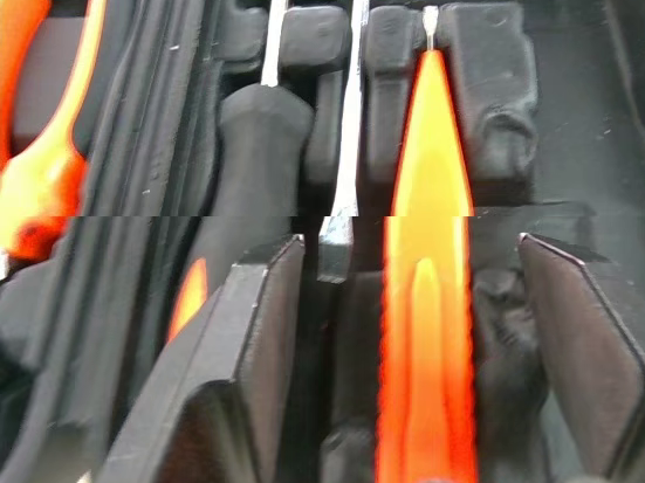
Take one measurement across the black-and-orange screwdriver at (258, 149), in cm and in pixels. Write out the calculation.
Real span ≈ 2.0 cm
Opposite edges: (220, 140), (300, 159)
Span in the image = √((300 − 220)² + (159 − 140)²) = 82 px
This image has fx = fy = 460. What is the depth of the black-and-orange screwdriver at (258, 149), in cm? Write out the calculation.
Distance = focal length × real span / span in the image = 460 × 2.0 / 82 = 11.2 cm
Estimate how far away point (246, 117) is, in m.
0.112
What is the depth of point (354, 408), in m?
0.094
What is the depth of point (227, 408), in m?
0.063
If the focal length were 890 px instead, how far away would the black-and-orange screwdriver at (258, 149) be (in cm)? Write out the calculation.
Distance = focal length × real span / span in the image = 890 × 2.0 / 82 = 21.7 cm
